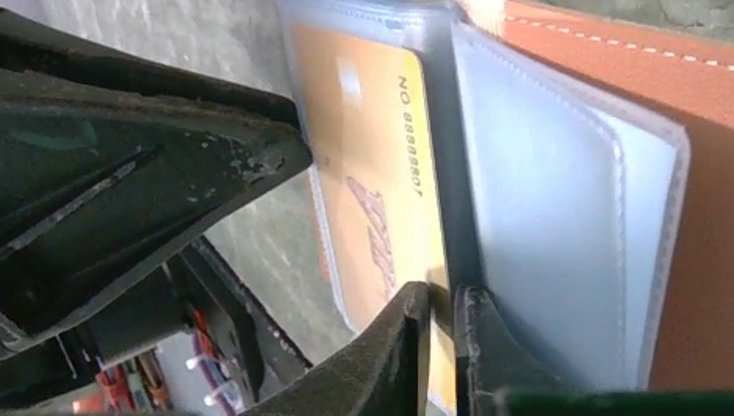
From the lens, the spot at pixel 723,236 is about 9 cm away.
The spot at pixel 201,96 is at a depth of 18 cm.
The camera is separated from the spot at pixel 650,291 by 9 cm.
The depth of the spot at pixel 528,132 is 11 cm.
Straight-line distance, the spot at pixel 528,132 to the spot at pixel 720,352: 4 cm.
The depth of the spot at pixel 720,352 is 9 cm.
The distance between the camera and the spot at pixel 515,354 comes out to 10 cm.
